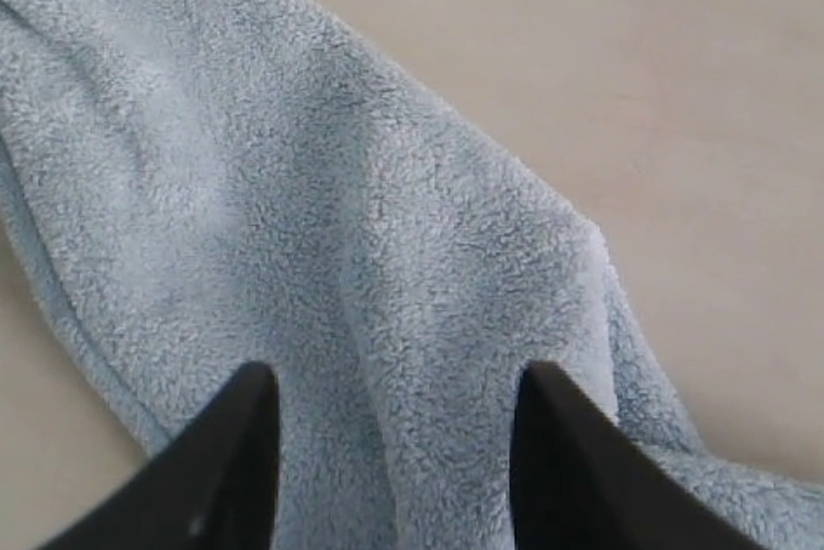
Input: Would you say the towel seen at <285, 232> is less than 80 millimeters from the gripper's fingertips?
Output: No
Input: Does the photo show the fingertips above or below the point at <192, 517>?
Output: Above
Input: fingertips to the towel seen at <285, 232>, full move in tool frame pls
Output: 38 millimeters to the left, 43 millimeters down, 169 millimeters forward
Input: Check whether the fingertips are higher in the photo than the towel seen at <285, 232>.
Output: No
